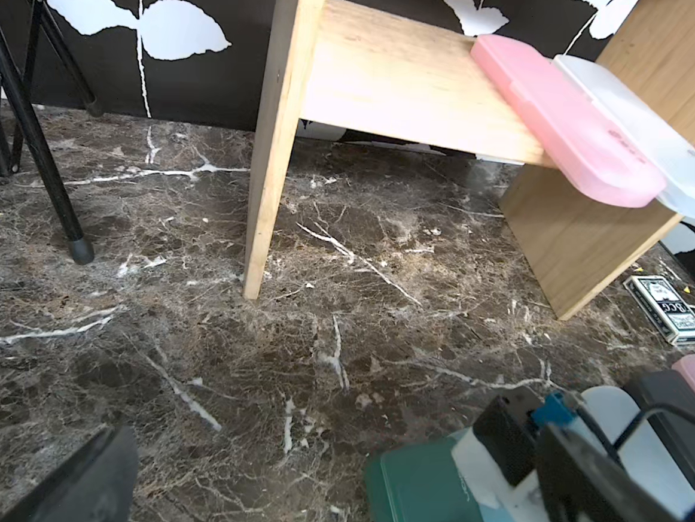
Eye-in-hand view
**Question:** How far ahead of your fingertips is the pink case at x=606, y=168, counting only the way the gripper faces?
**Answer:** approx. 192 millimetres

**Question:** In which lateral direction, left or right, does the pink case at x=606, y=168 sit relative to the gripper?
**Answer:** right

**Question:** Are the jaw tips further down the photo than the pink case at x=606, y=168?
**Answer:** yes

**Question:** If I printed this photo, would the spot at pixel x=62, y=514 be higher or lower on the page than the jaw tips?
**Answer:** lower

